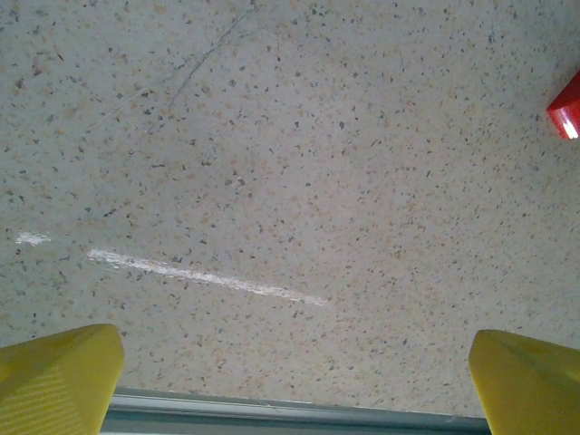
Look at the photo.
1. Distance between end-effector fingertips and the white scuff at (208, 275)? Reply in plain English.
Distance is 12.4 cm.
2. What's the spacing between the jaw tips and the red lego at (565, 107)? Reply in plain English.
The fingertips are 26.9 cm from the red lego at (565, 107).
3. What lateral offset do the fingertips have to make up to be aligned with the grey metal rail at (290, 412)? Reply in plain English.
Something like 0.3 cm left.
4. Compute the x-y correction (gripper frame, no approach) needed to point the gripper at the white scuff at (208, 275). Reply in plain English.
To center the white scuff at (208, 275) on the tool axis, the gripper moves 5.1 cm left and 5.2 cm down.
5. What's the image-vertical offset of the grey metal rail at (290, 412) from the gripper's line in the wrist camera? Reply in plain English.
17.6 cm down relative to the gripper axis.
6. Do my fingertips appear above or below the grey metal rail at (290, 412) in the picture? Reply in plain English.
The fingertips appear above the grey metal rail at (290, 412) in the picture.
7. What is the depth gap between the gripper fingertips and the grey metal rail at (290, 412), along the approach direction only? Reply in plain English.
Something like 9.9 cm.
